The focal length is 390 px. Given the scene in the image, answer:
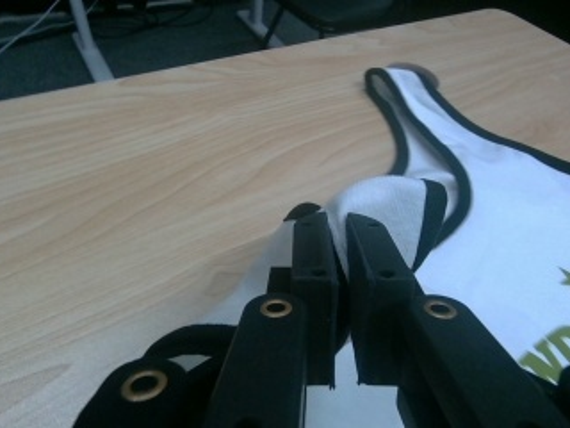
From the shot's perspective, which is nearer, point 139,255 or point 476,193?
point 139,255

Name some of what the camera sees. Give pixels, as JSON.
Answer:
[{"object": "bunched white strap", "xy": [392, 200]}]

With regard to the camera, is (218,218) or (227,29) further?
(227,29)

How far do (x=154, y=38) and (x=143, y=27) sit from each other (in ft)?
0.350

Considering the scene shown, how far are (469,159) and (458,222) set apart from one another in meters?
0.058

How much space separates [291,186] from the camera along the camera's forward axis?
0.242 meters

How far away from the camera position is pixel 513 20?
464 millimetres

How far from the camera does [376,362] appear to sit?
76 mm

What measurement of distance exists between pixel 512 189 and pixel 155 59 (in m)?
1.628

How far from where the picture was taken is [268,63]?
0.333m

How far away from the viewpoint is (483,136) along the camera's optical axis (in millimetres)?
284

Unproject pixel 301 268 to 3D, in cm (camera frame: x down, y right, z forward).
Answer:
(1.1, 0.4, 8.0)

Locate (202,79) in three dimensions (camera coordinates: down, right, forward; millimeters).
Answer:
(-106, -65, 305)

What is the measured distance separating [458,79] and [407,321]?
0.352m

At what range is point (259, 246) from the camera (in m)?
0.210

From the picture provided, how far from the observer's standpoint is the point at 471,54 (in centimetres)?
39.0

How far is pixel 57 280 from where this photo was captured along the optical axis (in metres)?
0.185

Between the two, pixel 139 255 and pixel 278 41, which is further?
pixel 278 41
